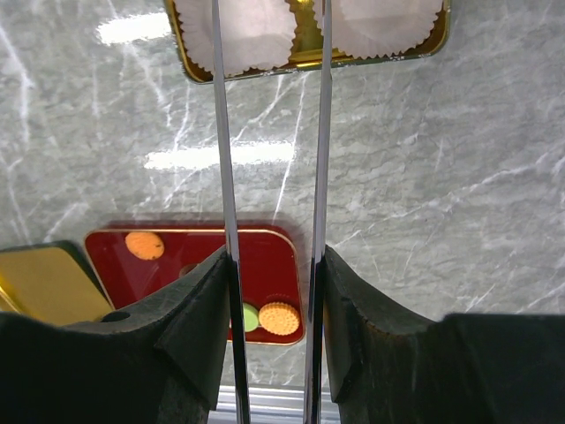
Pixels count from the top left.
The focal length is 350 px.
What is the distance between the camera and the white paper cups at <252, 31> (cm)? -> about 25.1 centimetres
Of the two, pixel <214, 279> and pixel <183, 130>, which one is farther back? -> pixel <183, 130>
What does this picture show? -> It shows a two-fingered gripper above a table with a few shallow trays, one of them red with small round pieces in it and another holding pale scalloped items.
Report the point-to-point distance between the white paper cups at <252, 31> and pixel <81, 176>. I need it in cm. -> about 23.6 centimetres
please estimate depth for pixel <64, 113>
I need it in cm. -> about 32.2 centimetres
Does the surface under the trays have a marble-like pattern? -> Yes, it is grey with pale, marble-like veins.
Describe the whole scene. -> A grey marble-like surface is seen from above, with a black gripper reaching in from the bottom and its two long metal fingers extending up through the middle. A red tray holding round orange and green pieces sits at the lower left, partly hidden by the gripper, and part of a yellow container is at the left edge. At the top, a gold-coloured tray holds two pale items with scalloped edges.
